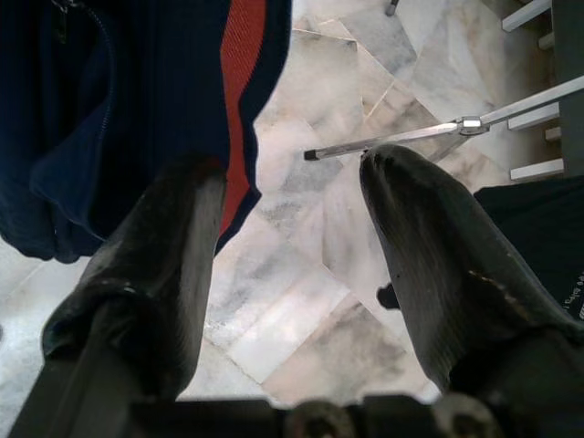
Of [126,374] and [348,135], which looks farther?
[348,135]

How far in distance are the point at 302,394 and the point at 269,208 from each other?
44.3 centimetres

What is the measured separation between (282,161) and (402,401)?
2.838 ft

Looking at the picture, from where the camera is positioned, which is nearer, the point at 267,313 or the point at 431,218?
the point at 431,218

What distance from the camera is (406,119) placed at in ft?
3.662

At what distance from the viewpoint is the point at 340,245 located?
3.142 ft

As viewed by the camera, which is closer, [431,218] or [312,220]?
[431,218]

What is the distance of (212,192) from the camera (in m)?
0.089

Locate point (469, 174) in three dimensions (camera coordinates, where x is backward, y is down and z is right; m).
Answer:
(-1.226, -0.130, 0.590)

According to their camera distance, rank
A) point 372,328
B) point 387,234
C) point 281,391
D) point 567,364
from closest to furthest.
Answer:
point 567,364, point 387,234, point 281,391, point 372,328

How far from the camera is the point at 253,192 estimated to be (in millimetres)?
146

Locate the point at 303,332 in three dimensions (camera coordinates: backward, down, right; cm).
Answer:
(-88.0, 28.4, 2.6)

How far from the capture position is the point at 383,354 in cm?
97.8

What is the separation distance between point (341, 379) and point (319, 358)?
8.5cm

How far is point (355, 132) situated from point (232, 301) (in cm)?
55.8

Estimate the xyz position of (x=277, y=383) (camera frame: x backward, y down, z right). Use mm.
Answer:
(-836, 387, -33)

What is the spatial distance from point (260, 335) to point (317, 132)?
52.2 cm

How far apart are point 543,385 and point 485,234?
0.025m

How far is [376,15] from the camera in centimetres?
111.3

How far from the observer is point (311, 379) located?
2.871 ft

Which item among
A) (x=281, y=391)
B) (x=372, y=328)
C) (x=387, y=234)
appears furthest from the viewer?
(x=372, y=328)

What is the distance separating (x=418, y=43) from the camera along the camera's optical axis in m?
1.187

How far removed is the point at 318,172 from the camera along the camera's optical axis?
953mm
